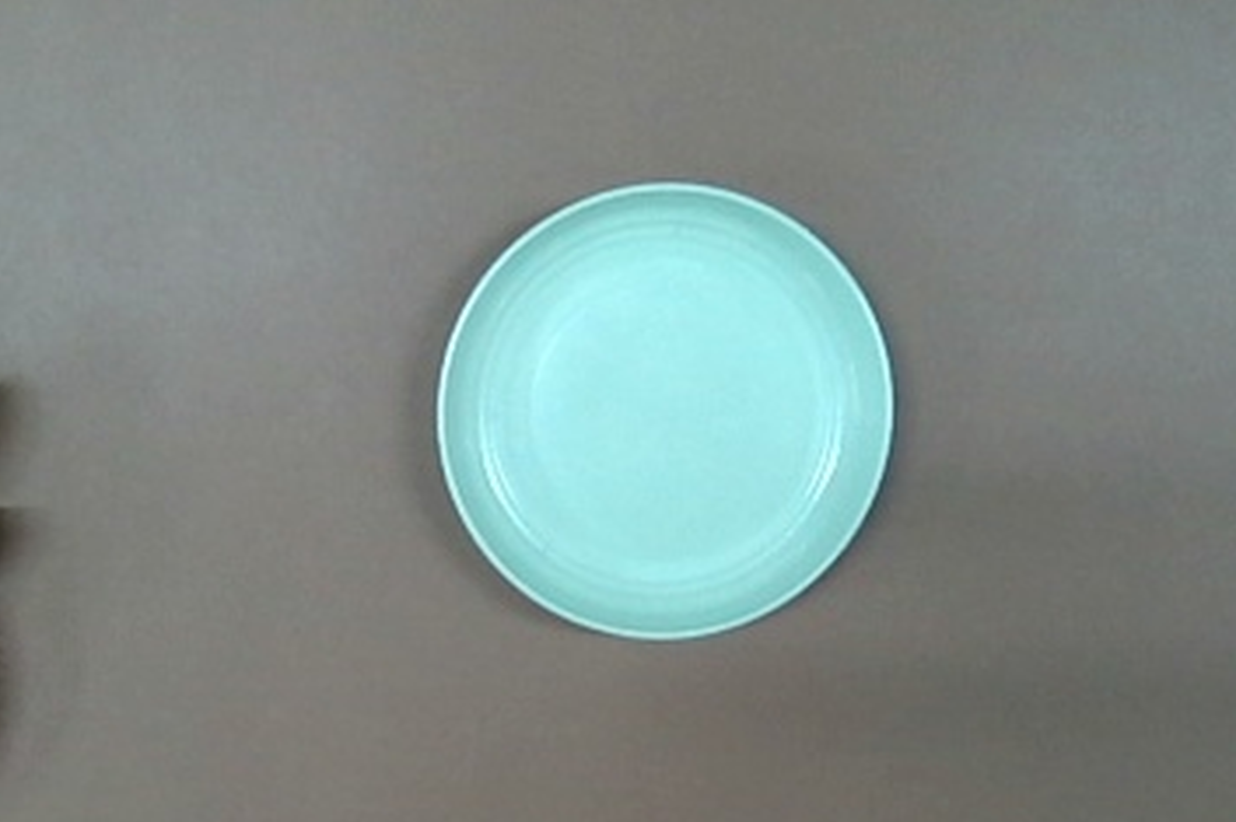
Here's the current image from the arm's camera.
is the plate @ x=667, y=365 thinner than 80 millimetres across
No.
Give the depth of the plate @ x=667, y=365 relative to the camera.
60.9 centimetres.
